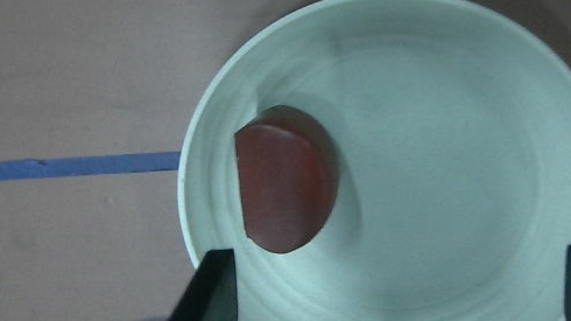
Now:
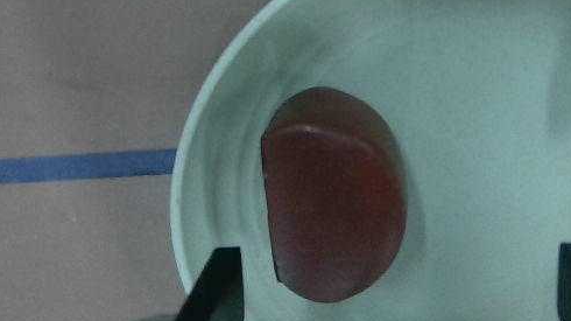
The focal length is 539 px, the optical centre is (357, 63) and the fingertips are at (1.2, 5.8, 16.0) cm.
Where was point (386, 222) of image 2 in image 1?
[318, 194]
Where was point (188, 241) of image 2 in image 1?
[191, 218]
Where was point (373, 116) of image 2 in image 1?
[317, 125]
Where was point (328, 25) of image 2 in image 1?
[285, 63]
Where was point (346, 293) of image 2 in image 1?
[293, 246]
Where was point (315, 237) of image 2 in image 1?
[269, 203]
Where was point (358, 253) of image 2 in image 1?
[298, 215]
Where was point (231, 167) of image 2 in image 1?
[221, 163]
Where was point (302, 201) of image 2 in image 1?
[260, 177]
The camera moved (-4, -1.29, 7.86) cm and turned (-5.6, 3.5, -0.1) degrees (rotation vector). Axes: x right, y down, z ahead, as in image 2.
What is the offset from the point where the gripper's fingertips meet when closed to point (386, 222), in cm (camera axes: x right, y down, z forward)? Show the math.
Match in image 1: (318, 194)
Lens distortion: small
Corrected for the turn = (318, 194) rotated by (5.6, -3.5, 0.1) degrees = (286, 140)
Disparity in x = 286 - 386 = -100 px
Pixels from centre = 286 - 357 = -71 px
Depth = (focal length × move right - pixels from centre × move ahead) / disparity = (539 × (-4) - (-71) × 7.86) / (-100) = (-2156 - (-558.06)) / (-100) = -1597.94 / (-100) = 16.0 cm
Right of the camera = (x - centre x) × depth / focal length = (386 - 357) × 16.0 / 539 = 0.9 cm
Down from the camera = (y - centre y) × depth / focal length = (222 - 63) × 16.0 / 539 = 4.7 cm
From the fingertips = (right, down, depth) - fingertips = (0.9, 4.7, 16.0) - (1.2, 5.8, 16.0) = (-0.3, -1.1, 0.0) cm
Between the fingers? maybe
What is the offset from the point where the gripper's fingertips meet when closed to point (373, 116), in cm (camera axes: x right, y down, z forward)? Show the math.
Match in image 1: (317, 125)
Lens distortion: small
Corrected for the turn = (317, 125) rotated by (5.6, -3.5, 0.1) degrees = (284, 72)
Disparity in x = 284 - 373 = -89 px
Pixels from centre = 284 - 357 = -73 px
Depth = (focal length × move right - pixels from centre × move ahead) / disparity = (539 × (-4) - (-73) × 7.86) / (-89) = (-2156 - (-573.78)) / (-89) = -1582.22 / (-89) = 17.8 cm
Right of the camera = (x - centre x) × depth / focal length = (373 - 357) × 17.8 / 539 = 0.5 cm
Down from the camera = (y - centre y) × depth / focal length = (116 - 63) × 17.8 / 539 = 1.8 cm
From the fingertips = (right, down, depth) - fingertips = (0.5, 1.8, 17.8) - (1.2, 5.8, 16.0) = (-0.7, -4.0, 1.8) cm
Between the fingers? no
